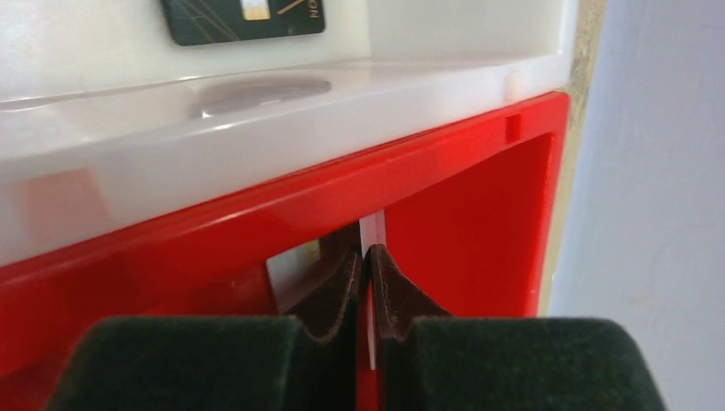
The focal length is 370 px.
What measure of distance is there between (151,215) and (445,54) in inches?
4.26

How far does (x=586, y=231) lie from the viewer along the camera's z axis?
39.1 centimetres

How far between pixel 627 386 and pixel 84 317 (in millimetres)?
64

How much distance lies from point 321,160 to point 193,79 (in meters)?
0.07

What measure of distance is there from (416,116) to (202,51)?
74 mm

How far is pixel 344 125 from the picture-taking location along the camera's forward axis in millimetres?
65

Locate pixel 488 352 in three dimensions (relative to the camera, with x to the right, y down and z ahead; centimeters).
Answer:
(1.0, 1.2, 3.2)

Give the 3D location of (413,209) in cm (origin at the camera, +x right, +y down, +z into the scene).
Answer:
(1.9, -0.1, 16.4)

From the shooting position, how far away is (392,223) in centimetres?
17.8

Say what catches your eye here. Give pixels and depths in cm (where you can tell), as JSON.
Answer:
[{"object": "thin pale credit card", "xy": [373, 233]}, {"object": "red bin", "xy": [479, 197], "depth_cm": 13.5}]

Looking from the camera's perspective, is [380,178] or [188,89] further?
[188,89]

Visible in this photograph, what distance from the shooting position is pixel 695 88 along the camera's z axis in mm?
300

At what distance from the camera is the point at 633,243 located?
359 millimetres

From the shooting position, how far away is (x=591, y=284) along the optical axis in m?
0.40

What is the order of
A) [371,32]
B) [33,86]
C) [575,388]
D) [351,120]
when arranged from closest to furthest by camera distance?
[575,388]
[351,120]
[33,86]
[371,32]

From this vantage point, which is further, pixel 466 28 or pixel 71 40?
pixel 466 28

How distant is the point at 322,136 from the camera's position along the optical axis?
63mm

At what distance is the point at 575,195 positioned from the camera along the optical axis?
385mm
